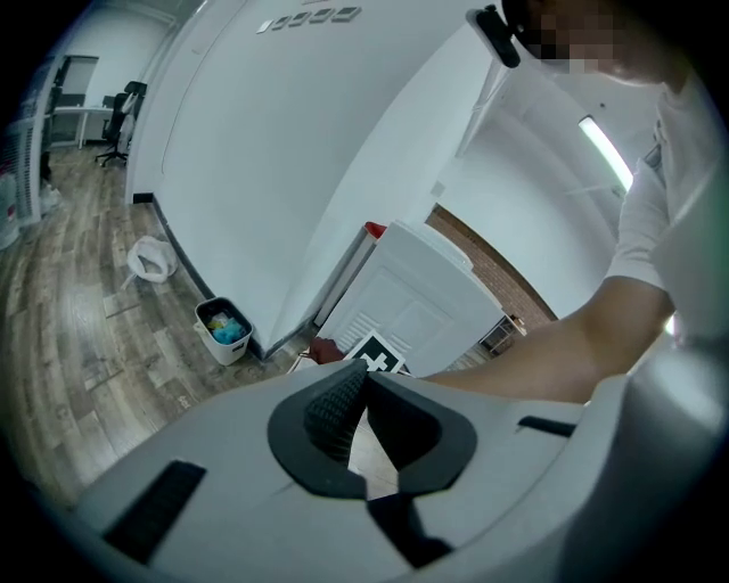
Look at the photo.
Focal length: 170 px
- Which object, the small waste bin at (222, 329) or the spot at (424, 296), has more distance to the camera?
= small waste bin
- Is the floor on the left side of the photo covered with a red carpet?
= No, the floor has a wood-plank appearance.
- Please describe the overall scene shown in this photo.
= The photo is a wide, tilted fisheye view of an indoor space with pale walls and wood-look flooring, seen from above a light-coloured device with dark gripper parts. A person in a white short-sleeved top is on the right, with an arm extending towards the centre. An open bin stands against the wall, and a further room with a desk is visible on the left.
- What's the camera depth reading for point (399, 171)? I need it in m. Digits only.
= 0.685
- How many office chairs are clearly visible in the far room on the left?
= One office chair.
